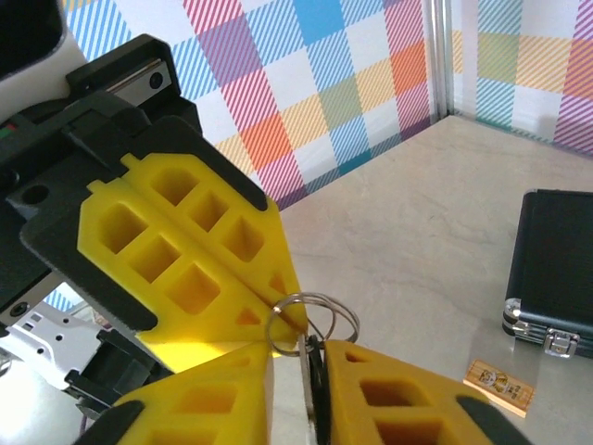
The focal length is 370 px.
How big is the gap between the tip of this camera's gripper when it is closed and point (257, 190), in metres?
0.047

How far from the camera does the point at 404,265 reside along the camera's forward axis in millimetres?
538

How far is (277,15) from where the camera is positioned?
60.8 centimetres

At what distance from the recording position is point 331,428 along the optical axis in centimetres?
7.7

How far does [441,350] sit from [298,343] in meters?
0.397

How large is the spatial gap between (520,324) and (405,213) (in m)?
0.276

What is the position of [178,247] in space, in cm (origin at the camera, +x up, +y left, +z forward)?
(-0.6, 2.8, 9.0)

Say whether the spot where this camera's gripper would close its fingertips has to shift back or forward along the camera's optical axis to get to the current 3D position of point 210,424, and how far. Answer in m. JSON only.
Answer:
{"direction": "back", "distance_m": 0.034}

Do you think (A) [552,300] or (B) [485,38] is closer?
(A) [552,300]

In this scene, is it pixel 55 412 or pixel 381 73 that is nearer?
pixel 55 412

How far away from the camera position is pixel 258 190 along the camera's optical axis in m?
0.104

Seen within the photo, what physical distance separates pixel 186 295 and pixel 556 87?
2.430 ft

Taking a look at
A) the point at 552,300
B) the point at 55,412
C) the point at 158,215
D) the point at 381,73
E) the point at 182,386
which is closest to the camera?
the point at 182,386

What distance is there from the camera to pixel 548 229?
428mm

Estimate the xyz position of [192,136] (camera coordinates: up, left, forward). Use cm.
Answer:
(2.5, 2.8, 10.3)

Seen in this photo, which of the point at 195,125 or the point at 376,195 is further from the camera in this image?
the point at 376,195

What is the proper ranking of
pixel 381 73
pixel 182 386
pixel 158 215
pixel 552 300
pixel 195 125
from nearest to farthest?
pixel 182 386
pixel 158 215
pixel 195 125
pixel 552 300
pixel 381 73

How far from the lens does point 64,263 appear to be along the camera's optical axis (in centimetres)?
8.0

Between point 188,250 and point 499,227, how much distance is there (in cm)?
55.6

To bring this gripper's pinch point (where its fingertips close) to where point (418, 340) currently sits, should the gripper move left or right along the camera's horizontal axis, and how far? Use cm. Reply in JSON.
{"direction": "right", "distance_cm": 15.3}

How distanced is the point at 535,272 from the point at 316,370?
401mm

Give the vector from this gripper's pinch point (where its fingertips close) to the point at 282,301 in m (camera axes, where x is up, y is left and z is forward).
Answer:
(0.015, 0.004, 0.001)

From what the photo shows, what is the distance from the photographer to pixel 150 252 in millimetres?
89

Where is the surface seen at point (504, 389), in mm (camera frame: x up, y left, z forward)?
(-167, -214, 364)

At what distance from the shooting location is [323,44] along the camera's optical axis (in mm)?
668

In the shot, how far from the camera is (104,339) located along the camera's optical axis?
1.275 ft

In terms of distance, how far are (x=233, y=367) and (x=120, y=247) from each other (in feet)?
0.139
